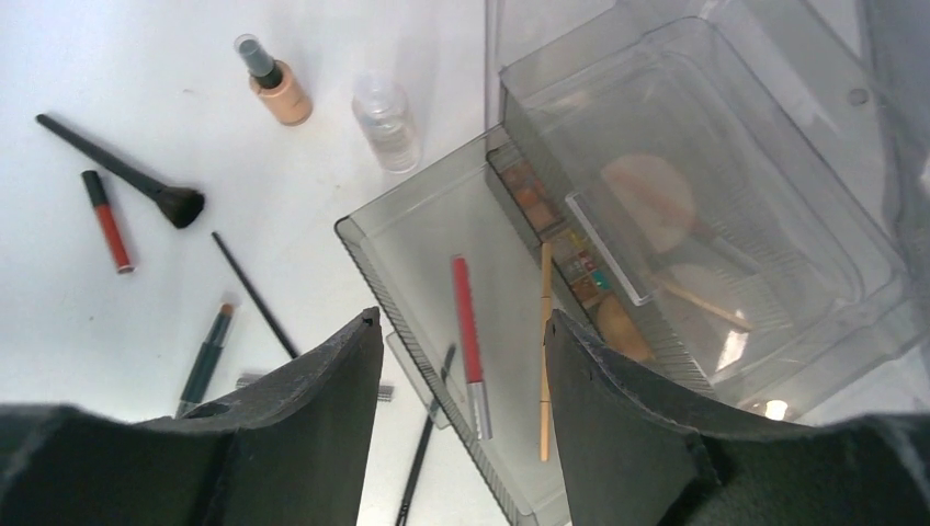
**Question:** Moving the red lip gloss at (91, 180) which way, left or right, would make it less off-centre in the picture?
**Answer:** right

**Question:** To measure how far the red lip gloss at (91, 180) is from the gripper, holding the tape's zero end at the red lip gloss at (91, 180), which way would the tape run as seen from the camera, right or left?
**Answer:** right

